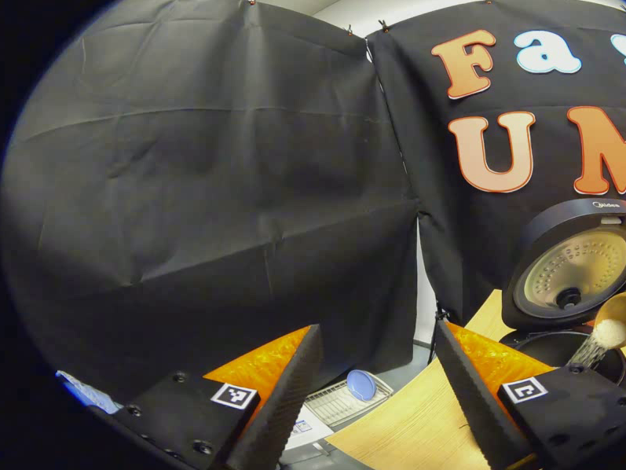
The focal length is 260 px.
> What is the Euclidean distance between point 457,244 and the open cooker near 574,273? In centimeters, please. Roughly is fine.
About 82 cm, straight-line.
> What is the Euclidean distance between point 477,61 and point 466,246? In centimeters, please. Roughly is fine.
About 88 cm, straight-line.
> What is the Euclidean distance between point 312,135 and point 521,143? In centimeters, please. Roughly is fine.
About 67 cm, straight-line.
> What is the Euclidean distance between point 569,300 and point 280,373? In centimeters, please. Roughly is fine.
About 40 cm, straight-line.
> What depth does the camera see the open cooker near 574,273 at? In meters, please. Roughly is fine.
I'd estimate 0.20 m.
